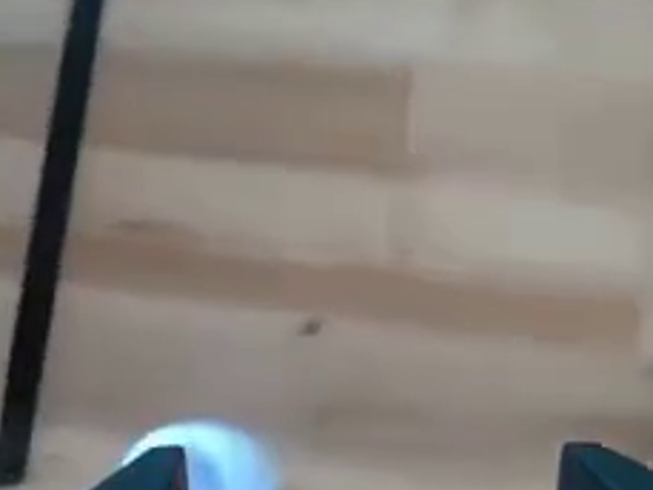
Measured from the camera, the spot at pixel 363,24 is 30.3 centimetres away.
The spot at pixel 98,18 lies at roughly 30.7 centimetres from the camera.
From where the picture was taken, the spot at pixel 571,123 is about 29.2 centimetres away.
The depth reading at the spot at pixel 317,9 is 30.5 centimetres.
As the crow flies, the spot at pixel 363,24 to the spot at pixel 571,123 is 7.3 centimetres.
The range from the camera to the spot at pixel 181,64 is 30.2 centimetres.
